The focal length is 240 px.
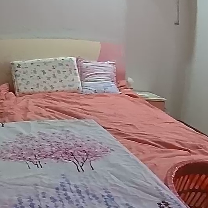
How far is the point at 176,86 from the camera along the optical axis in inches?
132.88

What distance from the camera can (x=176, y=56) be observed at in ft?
10.721

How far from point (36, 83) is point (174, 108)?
2.070 m

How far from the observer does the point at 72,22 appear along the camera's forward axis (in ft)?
8.410

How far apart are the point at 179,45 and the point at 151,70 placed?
2.005ft

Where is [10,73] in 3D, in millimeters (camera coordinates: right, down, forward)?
(-904, -328, 2270)

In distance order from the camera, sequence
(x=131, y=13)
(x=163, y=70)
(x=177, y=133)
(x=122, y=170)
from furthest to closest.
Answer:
(x=163, y=70), (x=131, y=13), (x=177, y=133), (x=122, y=170)

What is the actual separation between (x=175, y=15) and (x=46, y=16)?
1.771m

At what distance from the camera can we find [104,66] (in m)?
2.638

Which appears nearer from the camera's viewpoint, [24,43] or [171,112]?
[24,43]

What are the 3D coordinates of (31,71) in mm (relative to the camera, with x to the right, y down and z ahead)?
(-664, -327, 2233)

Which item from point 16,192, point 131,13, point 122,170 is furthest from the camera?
point 131,13

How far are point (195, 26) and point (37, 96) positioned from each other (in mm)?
2454

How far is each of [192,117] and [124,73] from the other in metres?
1.220

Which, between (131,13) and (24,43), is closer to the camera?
(24,43)

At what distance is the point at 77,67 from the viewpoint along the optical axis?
8.127 ft

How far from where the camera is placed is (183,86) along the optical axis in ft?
11.266

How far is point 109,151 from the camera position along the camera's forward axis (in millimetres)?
523

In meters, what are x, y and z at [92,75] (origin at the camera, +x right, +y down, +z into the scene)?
(-0.109, -0.293, 2.529)

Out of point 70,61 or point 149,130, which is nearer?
point 149,130

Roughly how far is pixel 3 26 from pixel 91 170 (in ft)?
7.412

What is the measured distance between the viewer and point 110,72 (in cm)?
266.2

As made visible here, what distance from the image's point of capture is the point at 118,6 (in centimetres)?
275.5
